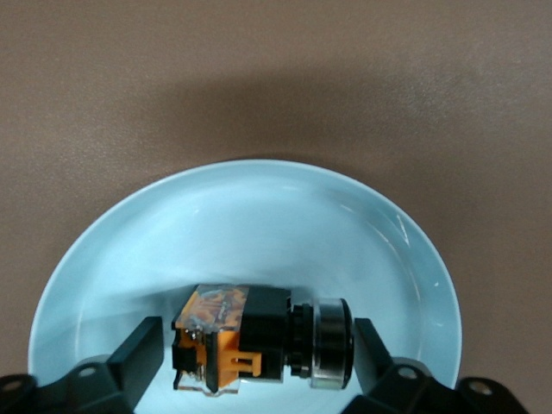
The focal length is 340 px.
Compared with the fingertips, the light blue plate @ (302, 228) sits off to the side by 0.020 m right.
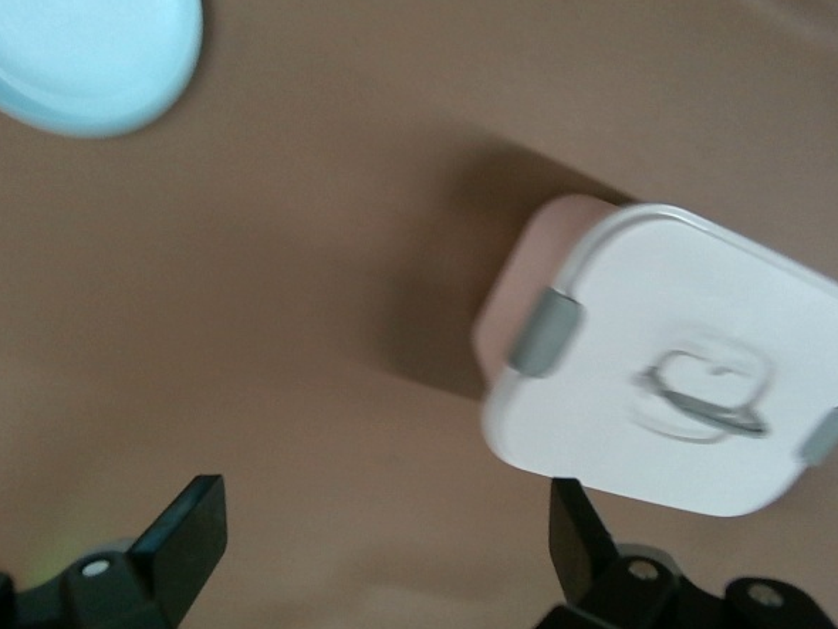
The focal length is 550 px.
Compared with the fingertips, the light blue plate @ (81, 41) sits off to the side by 0.238 m left.
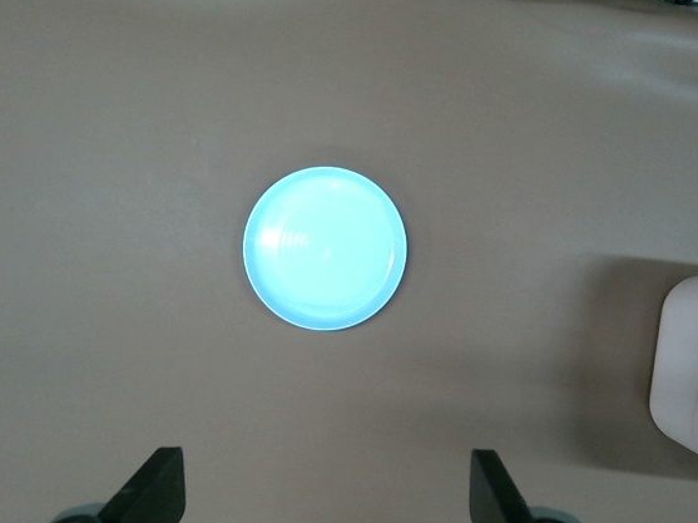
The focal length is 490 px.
Compared with the fingertips, the light blue plate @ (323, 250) sits off to the side by 0.029 m left.
